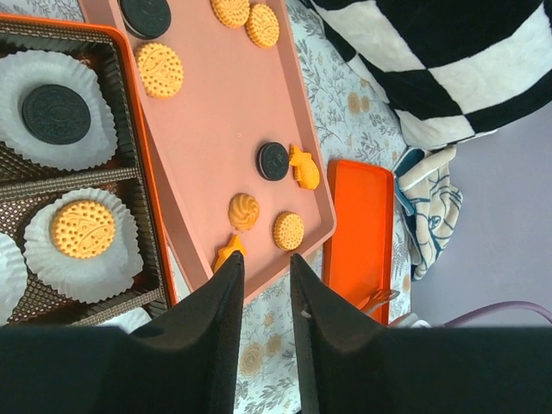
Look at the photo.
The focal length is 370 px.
Estimate the camera's range to the point at [185, 304]. about 3.6 inches
is the point at [370, 141] closer than 14 inches to the camera no
So how far away from us is the point at [155, 341] in this picture? about 2.7 inches
If I'm looking through this camera, how far away is the point at [249, 99]? about 16.9 inches
How far is the point at [267, 204] from me, looking through this camera? about 17.8 inches
How far is the point at [370, 141] to the point at [155, 341]? about 25.7 inches
what is distance of the point at [155, 154] to the camera about 12.7 inches
Depth of the point at [36, 78] from the viewer? about 10.8 inches
